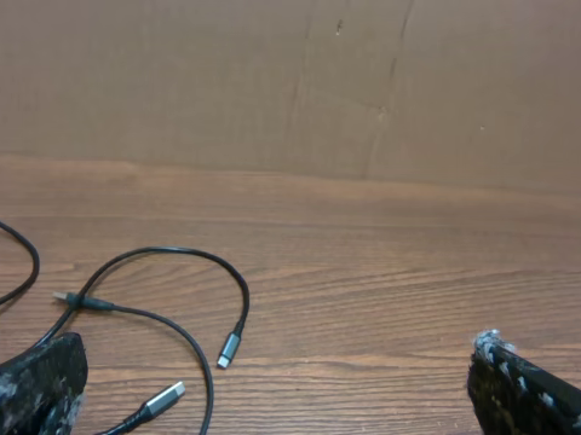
Find the depth of the spot at 47,127.
=> 53.4 centimeters
Checking: how far is the spot at 404,405 from my camera right now?
=> 29.3 centimeters
Is the spot at 385,331 nearer the camera than the spot at 119,58 is? Answer yes or no.
=> yes
What's the distance to the spot at 419,133 from the camera position?
=> 66.1 centimeters
what's the gap in depth from the spot at 430,264 to the spot at 210,145
=> 12.1 centimeters
